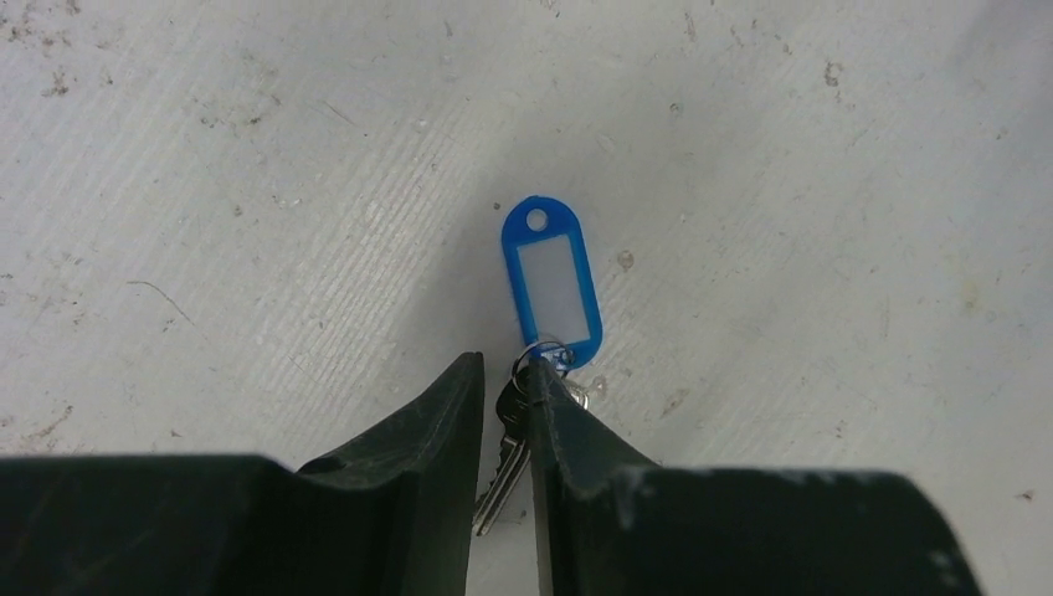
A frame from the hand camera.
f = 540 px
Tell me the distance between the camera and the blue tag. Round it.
15 centimetres
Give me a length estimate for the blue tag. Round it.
5 centimetres
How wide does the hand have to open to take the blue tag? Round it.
2 centimetres
